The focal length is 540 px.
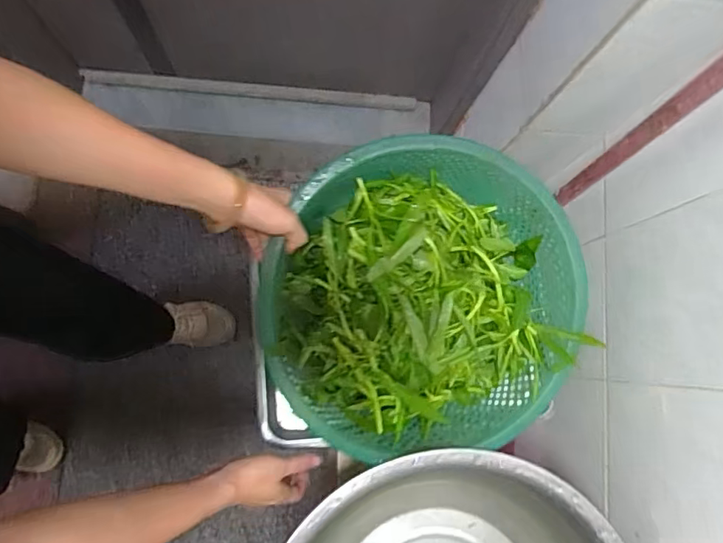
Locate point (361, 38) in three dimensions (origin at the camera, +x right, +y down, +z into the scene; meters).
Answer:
(-0.001, -0.441, 1.021)

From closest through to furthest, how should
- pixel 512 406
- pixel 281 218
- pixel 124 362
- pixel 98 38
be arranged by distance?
pixel 281 218, pixel 512 406, pixel 98 38, pixel 124 362

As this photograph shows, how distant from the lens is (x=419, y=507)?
2.148 feet

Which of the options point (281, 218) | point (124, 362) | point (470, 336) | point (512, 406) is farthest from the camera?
point (124, 362)

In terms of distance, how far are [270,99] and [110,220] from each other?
44.1cm

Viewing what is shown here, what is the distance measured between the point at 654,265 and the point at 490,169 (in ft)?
0.826

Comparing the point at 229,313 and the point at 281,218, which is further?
the point at 229,313

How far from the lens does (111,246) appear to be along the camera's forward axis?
1145 mm

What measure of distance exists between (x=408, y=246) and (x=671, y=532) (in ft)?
1.392

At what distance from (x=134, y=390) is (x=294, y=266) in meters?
0.789

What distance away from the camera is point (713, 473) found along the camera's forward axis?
0.536 metres

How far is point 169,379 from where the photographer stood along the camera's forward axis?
1221mm

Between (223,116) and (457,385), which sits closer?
(457,385)

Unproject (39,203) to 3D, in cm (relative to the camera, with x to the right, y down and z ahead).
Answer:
(-64.5, -13.5, 108.0)

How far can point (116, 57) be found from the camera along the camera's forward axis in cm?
109.6

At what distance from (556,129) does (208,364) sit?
2.928 feet

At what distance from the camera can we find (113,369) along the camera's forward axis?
3.943 ft

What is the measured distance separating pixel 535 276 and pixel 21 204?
0.981 meters

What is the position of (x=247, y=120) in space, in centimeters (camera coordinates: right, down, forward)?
(-27.3, -36.1, 129.2)

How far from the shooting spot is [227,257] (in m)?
1.221

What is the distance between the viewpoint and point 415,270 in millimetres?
562

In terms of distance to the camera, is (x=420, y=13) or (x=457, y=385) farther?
(x=420, y=13)

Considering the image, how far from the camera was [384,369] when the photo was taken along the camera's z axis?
57.2 cm
